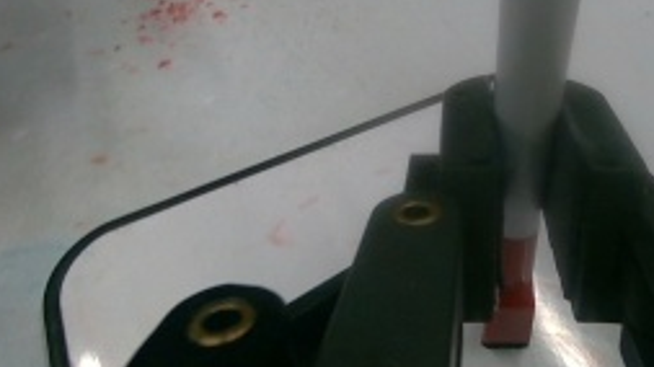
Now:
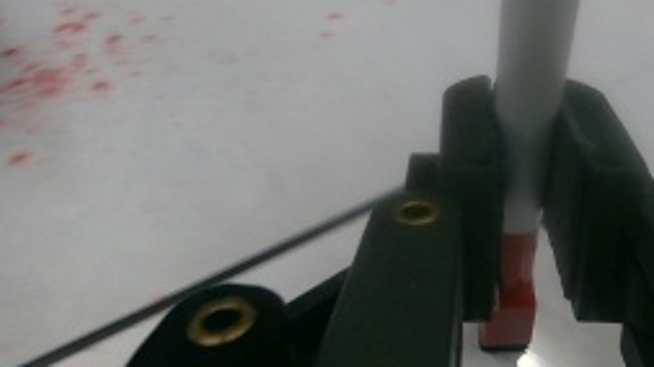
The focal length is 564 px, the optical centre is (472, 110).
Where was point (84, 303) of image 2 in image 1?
[224, 158]
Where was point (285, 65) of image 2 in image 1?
[362, 1]
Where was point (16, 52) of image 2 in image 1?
out of view
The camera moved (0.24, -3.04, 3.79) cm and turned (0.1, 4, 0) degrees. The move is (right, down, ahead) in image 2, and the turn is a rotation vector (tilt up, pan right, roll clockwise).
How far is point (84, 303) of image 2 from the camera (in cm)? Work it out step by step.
In image 1: (224, 158)
Lens distortion: small
With the camera's turn undone = (224, 158) rotated by (-0.1, -4, 0) degrees = (175, 161)
Shift in y = 161 - 303 = -142 px
Pixels from centre = 161 - 110 = 51 px
Depth = (focal length × move down - pixels from centre × move ahead) / shift = (564 × (-3.04) - 51 × 3.79) / (-142) = (-1714.56 - 193.29) / (-142) = -1907.85 / (-142) = 13.4 cm
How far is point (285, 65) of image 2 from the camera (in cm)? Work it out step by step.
In image 1: (362, 1)
Lens distortion: small
With the camera's turn undone = (362, 1) rotated by (-0.1, -4, 0) degrees = (321, 0)
Shift in y = 0 - 65 = -65 px
Pixels from centre = 0 - 110 = -110 px
Depth = (focal length × move down - pixels from centre × move ahead) / shift = (564 × (-3.04) - (-110) × 3.79) / (-65) = (-1714.56 - (-416.9)) / (-65) = -1297.66 / (-65) = 20.0 cm
